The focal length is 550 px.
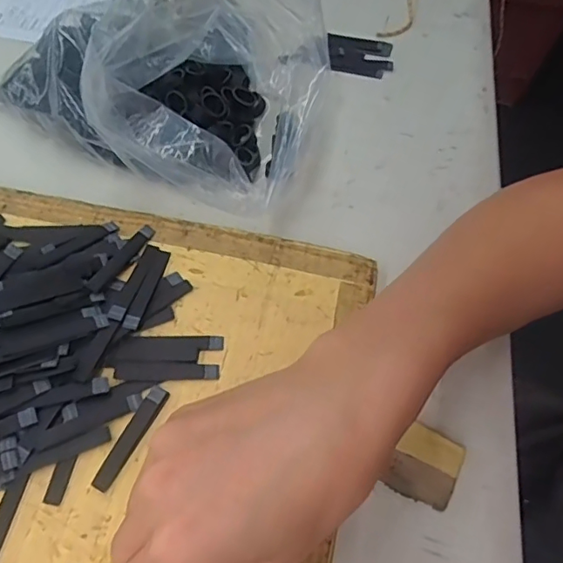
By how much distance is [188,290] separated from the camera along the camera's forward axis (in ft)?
1.137

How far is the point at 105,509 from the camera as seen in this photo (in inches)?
11.16

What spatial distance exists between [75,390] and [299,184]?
0.677ft

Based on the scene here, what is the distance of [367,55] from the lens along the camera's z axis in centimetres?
48.2

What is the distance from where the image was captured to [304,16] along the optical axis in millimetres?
360

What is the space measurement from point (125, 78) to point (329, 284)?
0.635 ft

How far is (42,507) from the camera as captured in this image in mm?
282

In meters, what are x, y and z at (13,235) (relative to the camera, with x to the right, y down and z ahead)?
(-0.181, -0.031, 0.360)

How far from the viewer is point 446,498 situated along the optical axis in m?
0.300

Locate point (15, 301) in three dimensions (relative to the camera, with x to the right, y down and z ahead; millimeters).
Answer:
(-161, 12, 323)

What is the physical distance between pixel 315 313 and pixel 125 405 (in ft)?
0.411

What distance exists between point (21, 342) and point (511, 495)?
28.5 centimetres

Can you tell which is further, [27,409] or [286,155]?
[286,155]

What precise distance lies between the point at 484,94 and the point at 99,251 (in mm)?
332

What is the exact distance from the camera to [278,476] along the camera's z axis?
19.9 cm

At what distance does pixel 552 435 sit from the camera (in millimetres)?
466

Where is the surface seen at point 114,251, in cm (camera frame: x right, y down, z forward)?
(-10.9, -2.0, 35.2)

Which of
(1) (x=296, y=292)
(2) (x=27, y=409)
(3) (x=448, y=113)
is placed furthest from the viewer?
(3) (x=448, y=113)

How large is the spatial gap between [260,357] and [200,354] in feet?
0.116

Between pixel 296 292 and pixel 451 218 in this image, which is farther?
pixel 451 218

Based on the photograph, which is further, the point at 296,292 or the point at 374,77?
the point at 374,77

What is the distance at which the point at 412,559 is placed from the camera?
11.50 inches

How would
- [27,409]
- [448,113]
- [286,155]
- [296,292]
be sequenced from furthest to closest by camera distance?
1. [448,113]
2. [286,155]
3. [296,292]
4. [27,409]
